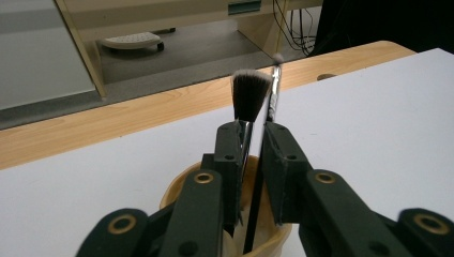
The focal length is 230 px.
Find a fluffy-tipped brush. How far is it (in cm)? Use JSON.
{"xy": [250, 93], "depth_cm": 13.1}
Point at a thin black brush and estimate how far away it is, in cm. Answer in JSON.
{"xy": [274, 85], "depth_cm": 13.7}
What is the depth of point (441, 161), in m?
0.255
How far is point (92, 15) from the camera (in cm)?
106.9
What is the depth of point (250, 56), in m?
1.707
